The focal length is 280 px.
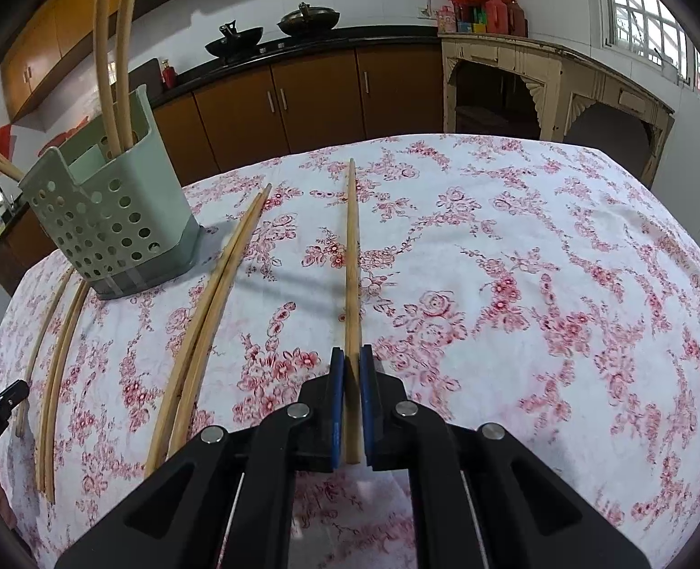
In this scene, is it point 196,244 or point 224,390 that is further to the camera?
point 196,244

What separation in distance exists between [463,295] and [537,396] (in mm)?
70

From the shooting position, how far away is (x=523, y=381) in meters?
0.111

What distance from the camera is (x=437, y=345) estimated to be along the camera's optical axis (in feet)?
0.434

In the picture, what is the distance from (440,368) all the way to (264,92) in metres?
1.325

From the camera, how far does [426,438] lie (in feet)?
0.197

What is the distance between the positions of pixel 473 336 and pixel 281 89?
1.301m

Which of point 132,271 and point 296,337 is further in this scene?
point 132,271

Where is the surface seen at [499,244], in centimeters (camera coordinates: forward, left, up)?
(17.3, -10.4, 2.8)

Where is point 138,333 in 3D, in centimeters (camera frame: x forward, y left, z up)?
(15.7, 15.2, -3.5)

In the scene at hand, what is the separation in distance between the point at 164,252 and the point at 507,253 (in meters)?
0.245

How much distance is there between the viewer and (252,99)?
39.79 inches

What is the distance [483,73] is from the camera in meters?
0.964

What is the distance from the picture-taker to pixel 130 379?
0.133 meters

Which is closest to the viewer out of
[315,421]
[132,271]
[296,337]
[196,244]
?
[315,421]

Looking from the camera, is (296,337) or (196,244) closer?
(296,337)

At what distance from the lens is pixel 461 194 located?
21.7cm

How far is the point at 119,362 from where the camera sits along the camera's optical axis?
0.466ft

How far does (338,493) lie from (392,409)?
2.21 inches

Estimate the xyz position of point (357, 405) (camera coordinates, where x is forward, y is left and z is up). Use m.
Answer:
(0.114, -0.003, -0.052)

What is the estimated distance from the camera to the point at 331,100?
1.084m

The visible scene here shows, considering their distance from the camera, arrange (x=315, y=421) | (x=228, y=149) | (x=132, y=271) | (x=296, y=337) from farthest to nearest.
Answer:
(x=228, y=149), (x=132, y=271), (x=296, y=337), (x=315, y=421)
